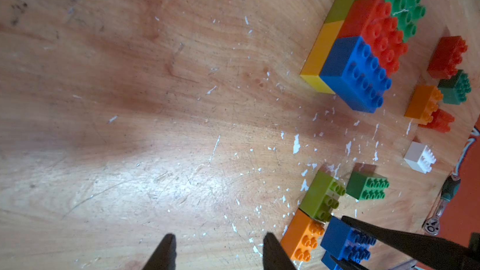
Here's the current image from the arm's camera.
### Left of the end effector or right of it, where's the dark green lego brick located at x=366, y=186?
right

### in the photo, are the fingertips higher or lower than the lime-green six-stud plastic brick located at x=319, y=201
lower

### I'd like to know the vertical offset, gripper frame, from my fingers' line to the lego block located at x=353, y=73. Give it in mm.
60mm up

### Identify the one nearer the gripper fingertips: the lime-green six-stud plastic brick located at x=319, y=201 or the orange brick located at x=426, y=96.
the lime-green six-stud plastic brick

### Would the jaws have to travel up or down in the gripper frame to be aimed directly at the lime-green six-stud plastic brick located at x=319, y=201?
down

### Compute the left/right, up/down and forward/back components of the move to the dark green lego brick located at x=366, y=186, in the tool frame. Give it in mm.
192mm right / 85mm down / 136mm forward

